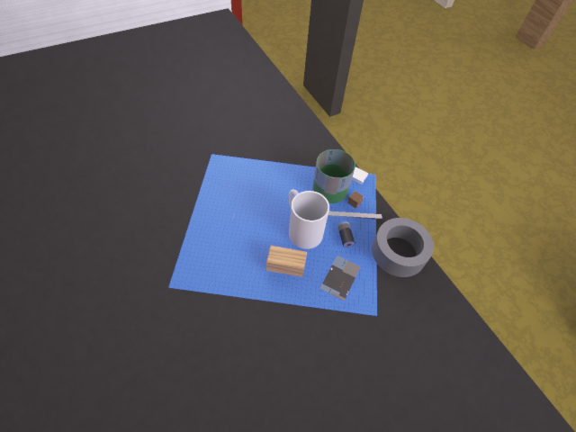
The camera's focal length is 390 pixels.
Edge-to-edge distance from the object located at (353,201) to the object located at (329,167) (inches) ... 0.5
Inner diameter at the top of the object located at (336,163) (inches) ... 3.2
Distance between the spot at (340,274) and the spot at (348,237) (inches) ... 3.2
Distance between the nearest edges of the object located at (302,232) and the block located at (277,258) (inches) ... 1.1
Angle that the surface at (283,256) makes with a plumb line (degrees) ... 90
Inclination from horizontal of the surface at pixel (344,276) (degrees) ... 0
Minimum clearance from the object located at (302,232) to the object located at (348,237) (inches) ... 1.3
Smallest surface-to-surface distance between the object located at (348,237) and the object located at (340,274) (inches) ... 0.9
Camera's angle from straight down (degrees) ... 35
